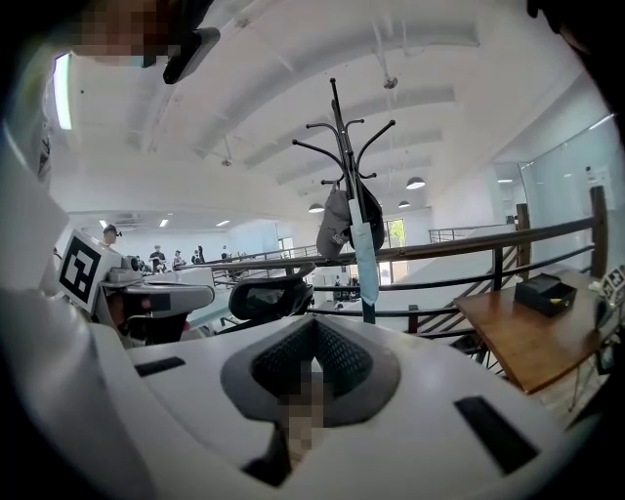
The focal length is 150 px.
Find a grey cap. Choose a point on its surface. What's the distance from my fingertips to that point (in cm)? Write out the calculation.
Where the fingertips would meet: pixel (305, 315), depth ≈ 10.7 cm
Grey cap: pixel (333, 234), depth ≈ 54.1 cm
Ahead = object depth - fingertip depth = 54.1 - 10.7 = 43.4 cm
Right of the fingertips ≈ 7.8 cm
Down from the fingertips ≈ -9.5 cm
Total distance = √(ahead² + right² + down²) = √(43.4² + 7.8² + (-9.5)²) = 45.1 cm
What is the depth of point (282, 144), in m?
3.276
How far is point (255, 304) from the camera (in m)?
0.436
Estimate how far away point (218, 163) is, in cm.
310.6
